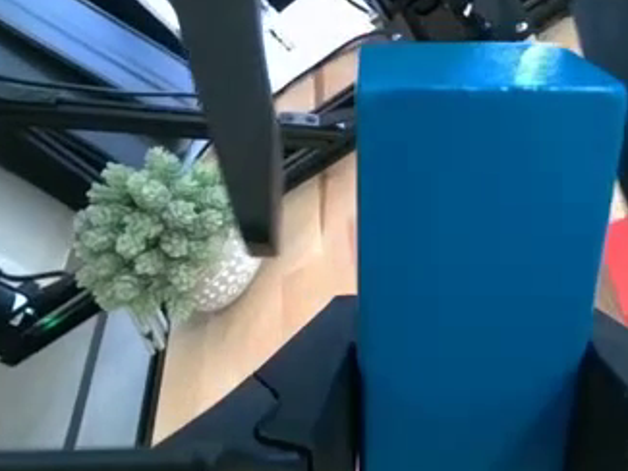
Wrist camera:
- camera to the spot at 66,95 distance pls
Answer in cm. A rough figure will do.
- around 57 centimetres
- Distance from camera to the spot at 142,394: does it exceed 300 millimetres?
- yep
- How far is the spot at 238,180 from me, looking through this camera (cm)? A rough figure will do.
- around 9 centimetres
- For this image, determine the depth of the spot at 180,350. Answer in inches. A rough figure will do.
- around 23 inches
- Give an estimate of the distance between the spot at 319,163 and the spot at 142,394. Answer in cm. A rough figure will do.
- around 27 centimetres
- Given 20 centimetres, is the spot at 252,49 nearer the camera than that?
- yep
